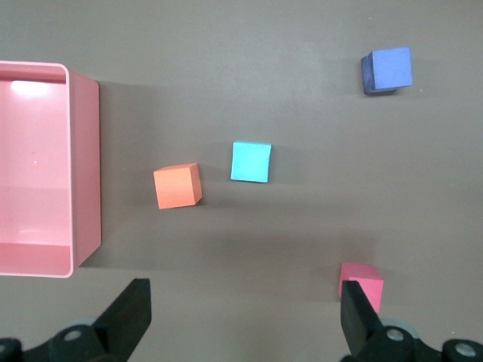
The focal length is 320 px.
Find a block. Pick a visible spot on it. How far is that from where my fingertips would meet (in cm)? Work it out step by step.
Where the fingertips would meet: at (247, 287), depth ≈ 16.4 cm
Block: at (178, 188), depth ≈ 51.5 cm
Ahead = object depth − fingertip depth = 51.5 − 16.4 = 35.1 cm
Right of the fingertips ≈ -13.1 cm
Down from the fingertips ≈ -2.5 cm
Distance = √(ahead² + right² + down²) = √(35.1² + (-13.1)² + (-2.5)²) = 37.5 cm
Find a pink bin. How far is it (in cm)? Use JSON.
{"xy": [49, 118], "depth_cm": 56.2}
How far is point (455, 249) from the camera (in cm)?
59.2
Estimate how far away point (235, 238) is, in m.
0.590
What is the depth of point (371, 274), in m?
0.553
